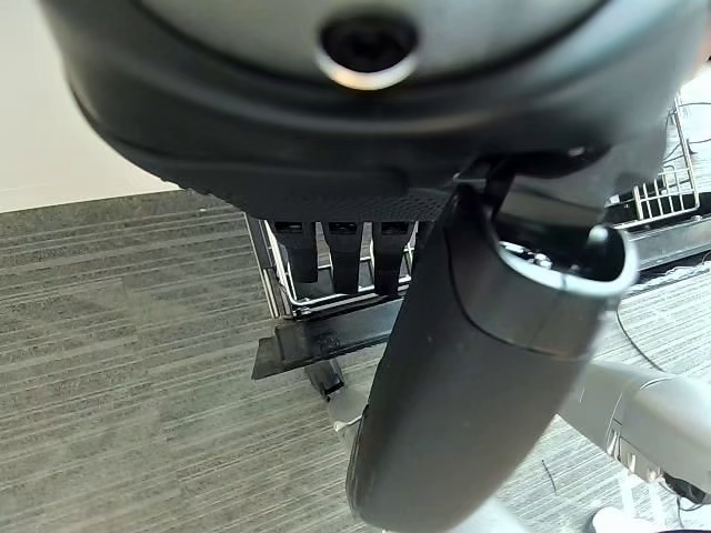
Give me the range from the camera to the surface at (x=381, y=506). Report lengths in cm.

9.7 centimeters.

What is the distance between the camera and the surface at (x=16, y=324) (cm)?

59.9 centimeters.

Camera-to-surface at (x=287, y=202) range (cm)?

7.7 centimeters.

Of the surface at (x=378, y=34) and the surface at (x=686, y=479), is the latter farther from the camera?

Yep.

Of the surface at (x=222, y=235) and the surface at (x=451, y=404), which one is farther from the camera?

The surface at (x=222, y=235).

